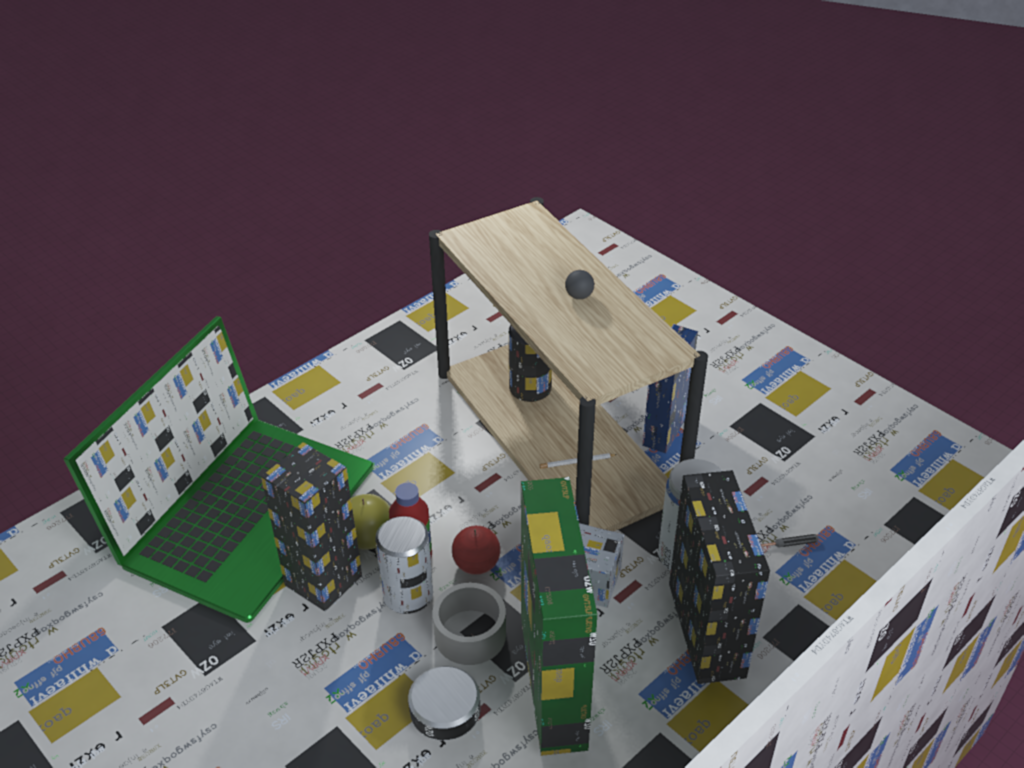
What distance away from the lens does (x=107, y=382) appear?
2809mm

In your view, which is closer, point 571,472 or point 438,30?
point 571,472

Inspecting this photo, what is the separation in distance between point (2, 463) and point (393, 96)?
5.926ft

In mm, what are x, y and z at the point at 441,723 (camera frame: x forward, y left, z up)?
(1370, 82, -394)

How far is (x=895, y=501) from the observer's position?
1667 millimetres

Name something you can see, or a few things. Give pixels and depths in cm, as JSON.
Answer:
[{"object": "ball", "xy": [579, 284], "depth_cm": 154.9}]

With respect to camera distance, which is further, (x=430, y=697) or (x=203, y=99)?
(x=203, y=99)

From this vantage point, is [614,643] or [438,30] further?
[438,30]

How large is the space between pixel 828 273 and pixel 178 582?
2.079 m

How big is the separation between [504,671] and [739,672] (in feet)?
0.944

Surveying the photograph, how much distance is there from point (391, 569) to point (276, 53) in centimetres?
300.5

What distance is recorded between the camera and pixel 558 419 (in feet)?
5.827

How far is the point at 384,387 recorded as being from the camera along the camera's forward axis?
185.4 cm

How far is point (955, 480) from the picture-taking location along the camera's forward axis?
169.6cm

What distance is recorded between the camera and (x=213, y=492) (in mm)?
1673

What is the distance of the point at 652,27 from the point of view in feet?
13.734

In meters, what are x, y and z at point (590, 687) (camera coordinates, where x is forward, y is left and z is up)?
(1.293, -0.086, -0.332)

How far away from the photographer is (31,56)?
159.79 inches
